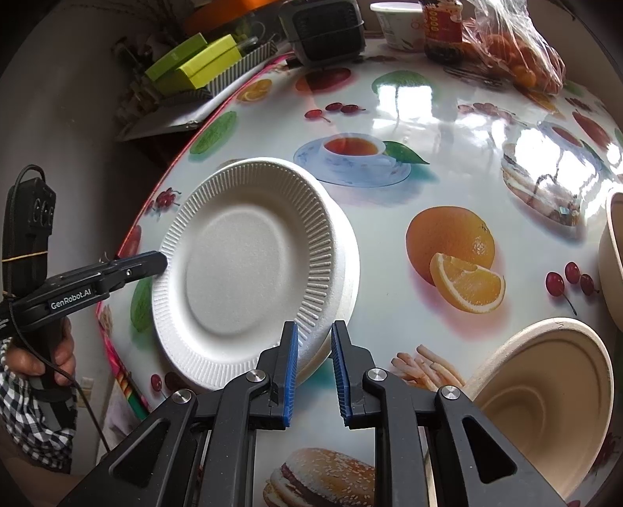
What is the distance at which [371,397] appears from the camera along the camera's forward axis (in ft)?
0.22

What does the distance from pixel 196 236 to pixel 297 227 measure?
101 millimetres

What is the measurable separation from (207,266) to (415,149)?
0.20 meters

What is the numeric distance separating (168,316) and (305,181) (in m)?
0.15

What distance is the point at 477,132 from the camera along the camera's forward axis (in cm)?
17.3

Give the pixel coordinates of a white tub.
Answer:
[397, 21]

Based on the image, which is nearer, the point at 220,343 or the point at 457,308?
the point at 457,308

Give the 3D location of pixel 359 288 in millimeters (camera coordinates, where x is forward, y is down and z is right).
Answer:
(152, 22, 31)

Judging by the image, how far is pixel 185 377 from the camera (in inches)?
5.85

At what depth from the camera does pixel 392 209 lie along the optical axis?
167mm

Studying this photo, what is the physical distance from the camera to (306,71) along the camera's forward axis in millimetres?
314

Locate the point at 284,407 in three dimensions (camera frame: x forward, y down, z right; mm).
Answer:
(65, 49, -9)

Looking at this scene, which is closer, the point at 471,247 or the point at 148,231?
the point at 471,247

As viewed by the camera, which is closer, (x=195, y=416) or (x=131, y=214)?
(x=195, y=416)

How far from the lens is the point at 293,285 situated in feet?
0.48

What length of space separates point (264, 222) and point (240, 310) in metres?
0.06

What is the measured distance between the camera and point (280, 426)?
0.203ft

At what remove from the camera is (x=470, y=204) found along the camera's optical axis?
0.490ft
